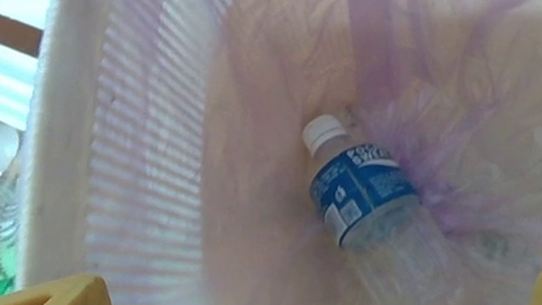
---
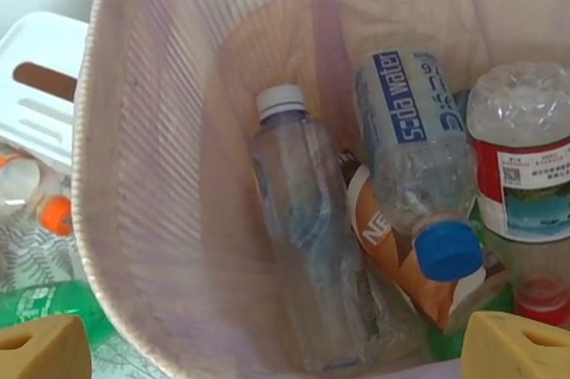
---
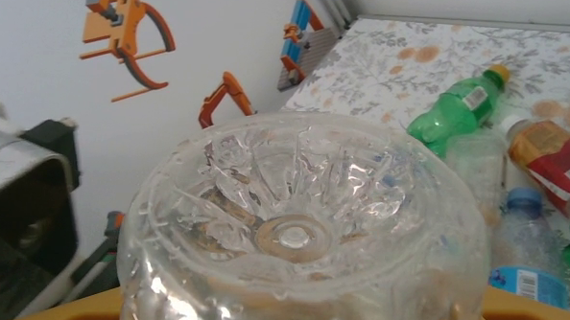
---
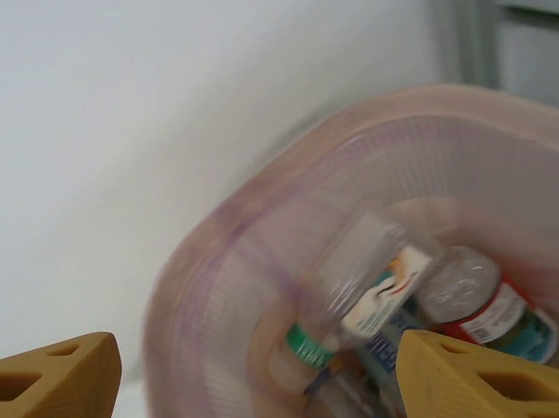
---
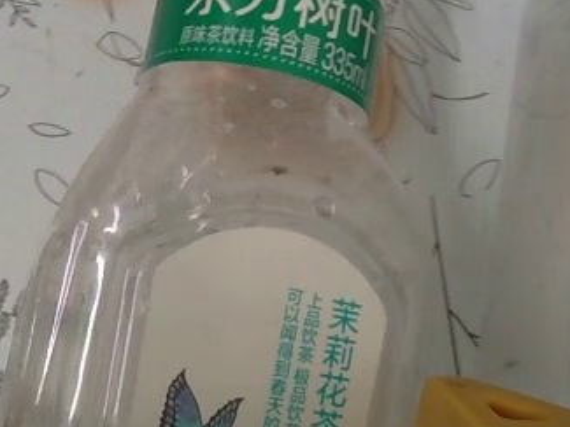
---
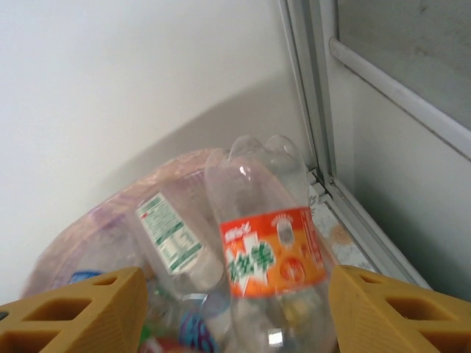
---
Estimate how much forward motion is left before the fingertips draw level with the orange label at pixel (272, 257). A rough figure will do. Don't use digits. five centimetres
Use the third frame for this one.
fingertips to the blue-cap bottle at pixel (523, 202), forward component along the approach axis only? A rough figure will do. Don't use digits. twenty-five centimetres
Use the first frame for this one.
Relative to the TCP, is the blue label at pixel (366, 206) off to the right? yes
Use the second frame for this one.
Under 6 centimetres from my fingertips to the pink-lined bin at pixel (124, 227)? no
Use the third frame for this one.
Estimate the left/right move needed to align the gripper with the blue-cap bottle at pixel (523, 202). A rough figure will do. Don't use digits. twenty-two centimetres to the right
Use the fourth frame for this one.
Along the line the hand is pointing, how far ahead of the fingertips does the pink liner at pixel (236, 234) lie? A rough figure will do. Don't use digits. sixteen centimetres
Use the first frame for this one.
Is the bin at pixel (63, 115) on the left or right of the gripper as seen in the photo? left
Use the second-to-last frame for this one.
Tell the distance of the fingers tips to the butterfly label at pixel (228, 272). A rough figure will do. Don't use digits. two centimetres
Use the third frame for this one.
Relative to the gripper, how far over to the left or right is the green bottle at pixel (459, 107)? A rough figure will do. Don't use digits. nineteen centimetres to the right
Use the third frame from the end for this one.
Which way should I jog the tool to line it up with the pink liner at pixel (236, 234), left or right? left
